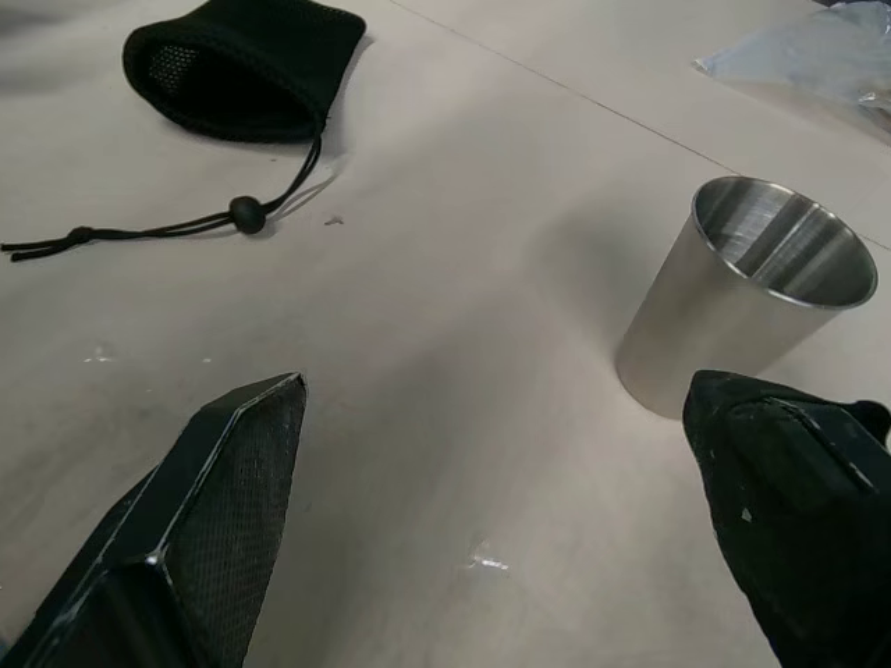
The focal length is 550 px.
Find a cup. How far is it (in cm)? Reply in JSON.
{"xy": [745, 298], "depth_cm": 16.7}
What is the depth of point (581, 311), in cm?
24.4
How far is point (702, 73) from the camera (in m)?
0.42
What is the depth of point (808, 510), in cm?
6.6
